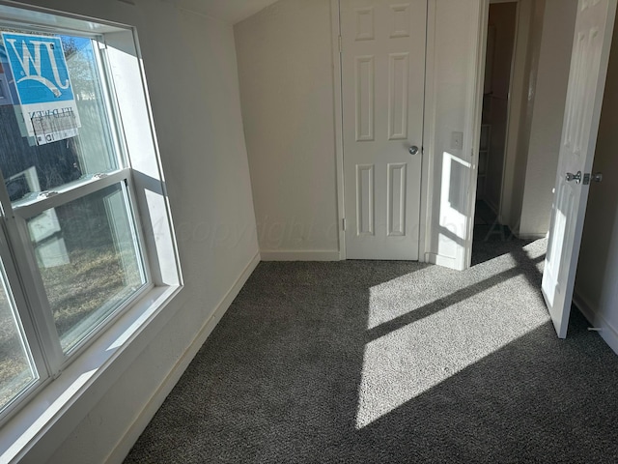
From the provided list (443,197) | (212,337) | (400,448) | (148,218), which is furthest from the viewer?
(443,197)

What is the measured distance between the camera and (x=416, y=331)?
2.60m

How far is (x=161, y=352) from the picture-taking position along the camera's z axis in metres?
2.17

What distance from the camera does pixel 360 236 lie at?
3605mm

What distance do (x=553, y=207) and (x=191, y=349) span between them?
2.30 m

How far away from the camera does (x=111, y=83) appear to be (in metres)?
2.02

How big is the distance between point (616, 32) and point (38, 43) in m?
2.69

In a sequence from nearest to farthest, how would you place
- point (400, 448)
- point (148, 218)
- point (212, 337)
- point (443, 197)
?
point (400, 448)
point (148, 218)
point (212, 337)
point (443, 197)

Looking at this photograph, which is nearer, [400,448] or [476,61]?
[400,448]

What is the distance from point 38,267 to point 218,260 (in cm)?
138

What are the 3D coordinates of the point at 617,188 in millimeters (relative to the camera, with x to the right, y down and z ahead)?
(1621, -231, 2311)

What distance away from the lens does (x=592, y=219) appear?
2592mm

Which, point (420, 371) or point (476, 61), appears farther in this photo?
point (476, 61)

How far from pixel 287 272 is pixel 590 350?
208 centimetres

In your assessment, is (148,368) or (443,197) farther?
(443,197)

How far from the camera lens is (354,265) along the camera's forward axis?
140 inches

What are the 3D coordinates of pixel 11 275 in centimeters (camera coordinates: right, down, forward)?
(-97, 14, 144)

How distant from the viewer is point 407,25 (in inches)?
119

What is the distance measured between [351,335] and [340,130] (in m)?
1.56

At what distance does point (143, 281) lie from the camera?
2264 millimetres

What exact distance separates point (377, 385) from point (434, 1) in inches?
96.9

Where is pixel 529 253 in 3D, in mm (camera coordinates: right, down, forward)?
(1779, 175, 3547)

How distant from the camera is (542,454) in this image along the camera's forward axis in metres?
1.72
